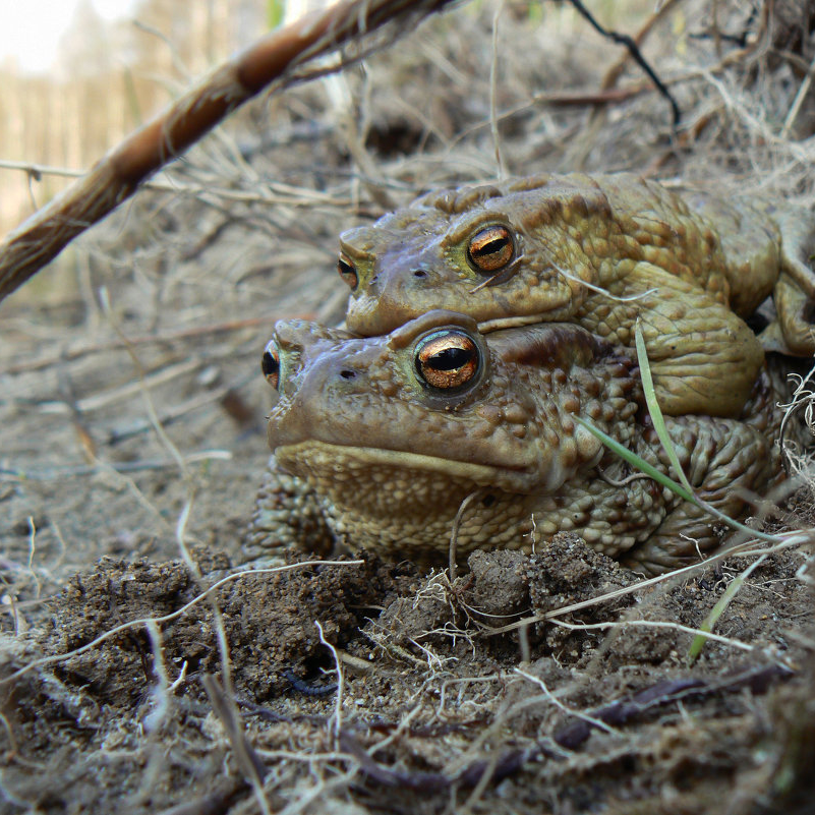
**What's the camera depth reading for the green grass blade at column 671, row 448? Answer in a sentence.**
The range from the camera to the green grass blade at column 671, row 448 is 10.8 centimetres.

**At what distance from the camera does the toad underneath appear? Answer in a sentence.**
The distance from the camera to the toad underneath comes out to 11.1 centimetres.

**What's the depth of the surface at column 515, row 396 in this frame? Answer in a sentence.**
The depth of the surface at column 515, row 396 is 11.6 centimetres.

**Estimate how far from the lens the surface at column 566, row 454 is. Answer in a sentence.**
The depth at the surface at column 566, row 454 is 11.9 centimetres.

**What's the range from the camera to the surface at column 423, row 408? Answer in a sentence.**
The surface at column 423, row 408 has a depth from the camera of 11.1 centimetres.

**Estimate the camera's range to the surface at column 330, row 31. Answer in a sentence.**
The surface at column 330, row 31 lies at roughly 12.9 centimetres from the camera.

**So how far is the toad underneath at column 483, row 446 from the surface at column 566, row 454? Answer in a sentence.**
The direct distance between the toad underneath at column 483, row 446 and the surface at column 566, row 454 works out to 1.4 centimetres.

